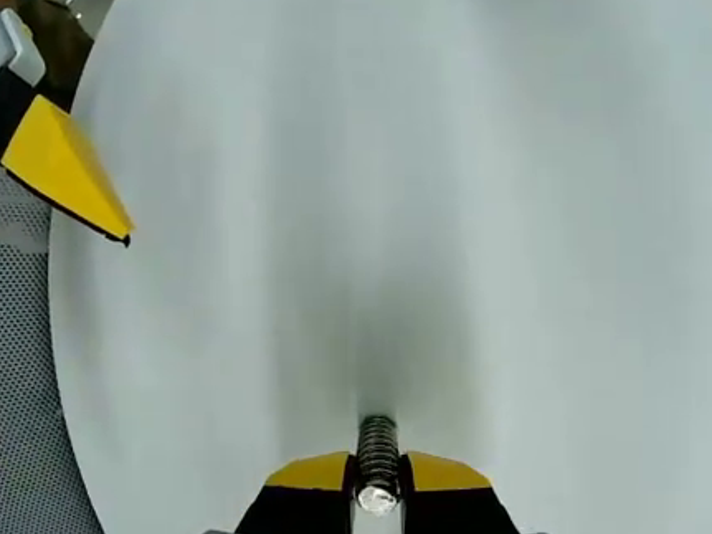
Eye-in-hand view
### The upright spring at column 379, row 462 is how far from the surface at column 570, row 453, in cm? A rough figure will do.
11 centimeters.

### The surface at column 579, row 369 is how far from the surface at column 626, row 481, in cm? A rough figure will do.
9 centimeters.

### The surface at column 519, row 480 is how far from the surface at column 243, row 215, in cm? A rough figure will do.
18 centimeters.

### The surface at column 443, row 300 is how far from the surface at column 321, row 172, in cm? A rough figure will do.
8 centimeters.

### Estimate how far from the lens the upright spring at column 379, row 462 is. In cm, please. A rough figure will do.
10 centimeters.

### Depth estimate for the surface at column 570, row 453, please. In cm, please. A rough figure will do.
13 centimeters.

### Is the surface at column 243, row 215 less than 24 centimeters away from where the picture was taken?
Yes.

